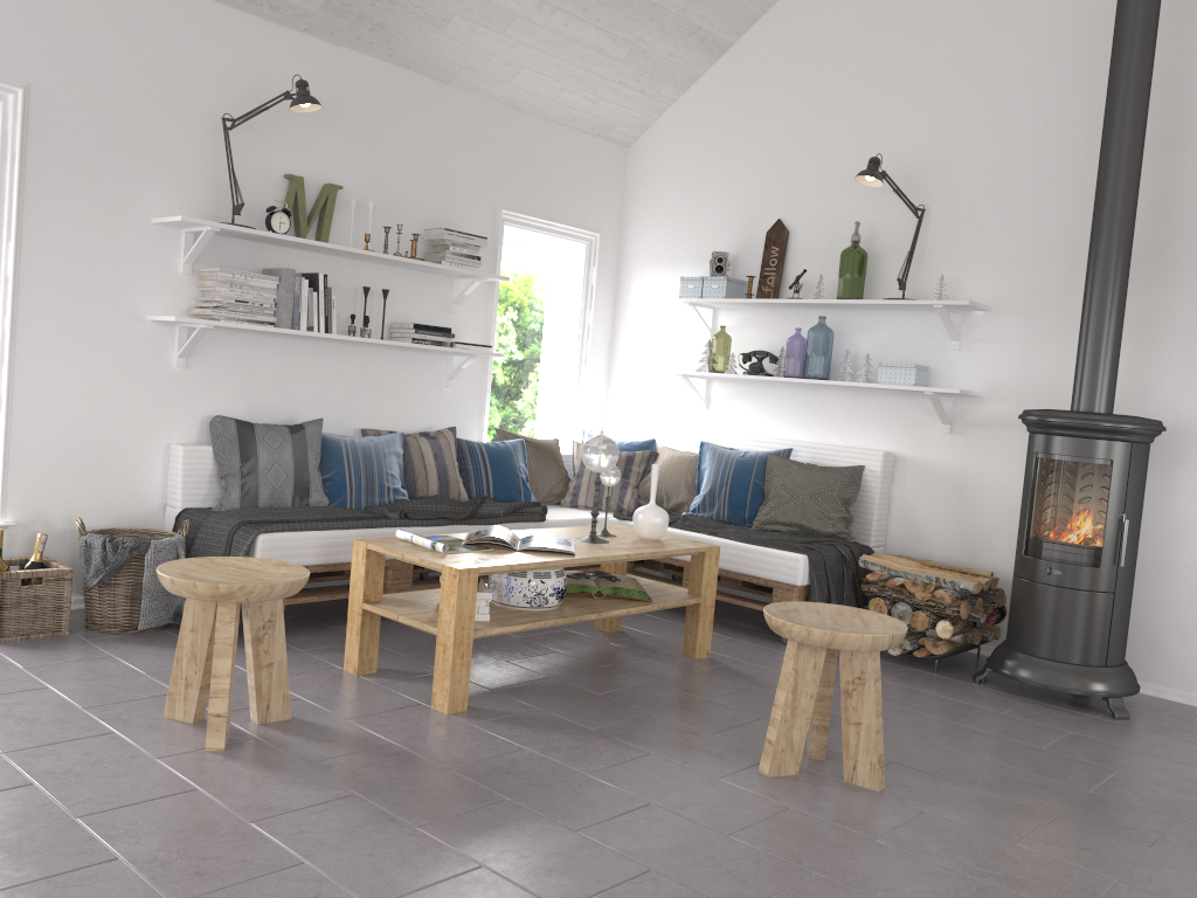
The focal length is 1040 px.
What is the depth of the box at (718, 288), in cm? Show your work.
Endpoints: (679, 287), (748, 287)
Actual size ≈ 39.4 cm
Size in the image = 748 − 679 = 69 px
Distance from the camera = focal length × actual size / size in the image = 1040 × 39.4 / 69 = 593.9 cm
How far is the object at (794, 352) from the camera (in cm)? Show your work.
Endpoints: (797, 327), (794, 377)
Actual size ≈ 27.0 cm
Size in the image = √((797 − 794)² + (377 − 327)²) = 50 px
Distance from the camera = focal length × actual size / size in the image = 1040 × 27.0 / 50 = 561.6 cm
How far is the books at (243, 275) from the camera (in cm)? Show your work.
Endpoints: (199, 272), (278, 278)
Actual size ≈ 35.6 cm
Size in the image = √((278 − 199)² + (278 − 272)²) = 79 px
Distance from the camera = focal length × actual size / size in the image = 1040 × 35.6 / 79 = 468.7 cm
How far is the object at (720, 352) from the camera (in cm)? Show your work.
Endpoints: (722, 325), (718, 372)
Actual size ≈ 26.9 cm
Size in the image = √((722 − 718)² + (372 − 325)²) = 47 px
Distance from the camera = focal length × actual size / size in the image = 1040 × 26.9 / 47 = 595.2 cm
